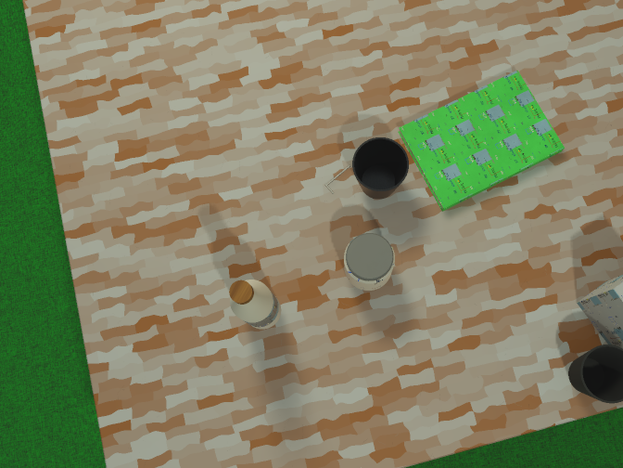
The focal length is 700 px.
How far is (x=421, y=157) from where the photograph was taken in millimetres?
1164

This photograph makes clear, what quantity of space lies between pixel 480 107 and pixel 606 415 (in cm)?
91.3

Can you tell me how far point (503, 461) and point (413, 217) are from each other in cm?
79.9

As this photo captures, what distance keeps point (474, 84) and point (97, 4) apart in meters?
0.687

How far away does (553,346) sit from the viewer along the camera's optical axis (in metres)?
1.104

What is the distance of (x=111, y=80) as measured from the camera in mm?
1246

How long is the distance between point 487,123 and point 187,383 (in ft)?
2.137

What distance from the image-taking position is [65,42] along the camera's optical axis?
1.267 metres

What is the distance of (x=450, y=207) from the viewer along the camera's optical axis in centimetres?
116.0

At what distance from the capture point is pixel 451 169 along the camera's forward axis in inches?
45.54

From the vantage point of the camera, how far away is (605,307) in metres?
1.020

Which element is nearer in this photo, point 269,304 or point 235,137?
point 269,304

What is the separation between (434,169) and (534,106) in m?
0.206

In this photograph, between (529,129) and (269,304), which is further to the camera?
(529,129)

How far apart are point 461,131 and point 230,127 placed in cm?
39.5

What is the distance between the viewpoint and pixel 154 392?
3.695ft

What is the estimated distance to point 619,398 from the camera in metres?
0.990

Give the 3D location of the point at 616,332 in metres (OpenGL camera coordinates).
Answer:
(0.463, -0.150, -1.041)

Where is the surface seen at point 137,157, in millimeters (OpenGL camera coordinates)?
(-296, 131, -1213)

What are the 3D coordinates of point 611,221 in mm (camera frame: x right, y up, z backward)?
(500, 21, -1142)
